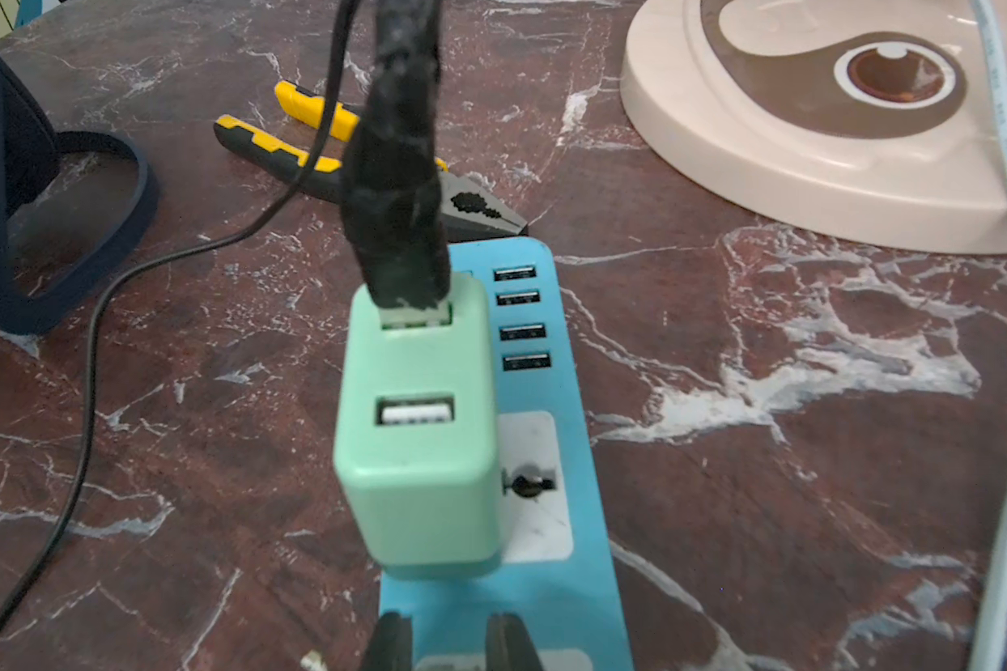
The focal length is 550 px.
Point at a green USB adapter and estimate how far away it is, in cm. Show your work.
Pixel: (418, 440)
Endpoints: (336, 426), (497, 417)
Size in the image = √((497 − 336)² + (426 − 417)²) = 161 px
Physical size ≈ 2.7 cm
Distance from the camera = focal length × physical size ÷ size in the image = 550 × 2.7 ÷ 161 = 9.2 cm
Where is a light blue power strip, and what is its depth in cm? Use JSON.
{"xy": [559, 590], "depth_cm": 10.4}
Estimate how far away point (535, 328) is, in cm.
14.9
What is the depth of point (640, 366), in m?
0.18
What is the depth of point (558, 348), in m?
0.14
